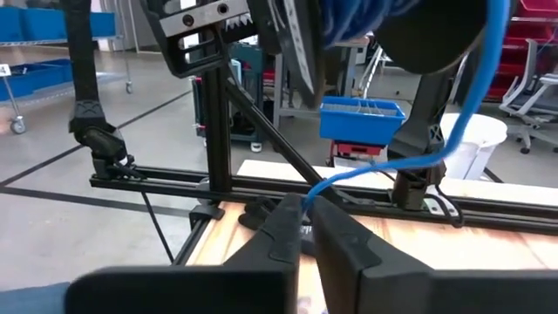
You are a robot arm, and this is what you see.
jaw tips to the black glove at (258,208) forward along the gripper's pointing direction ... 34.4 centimetres
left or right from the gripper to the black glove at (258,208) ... left
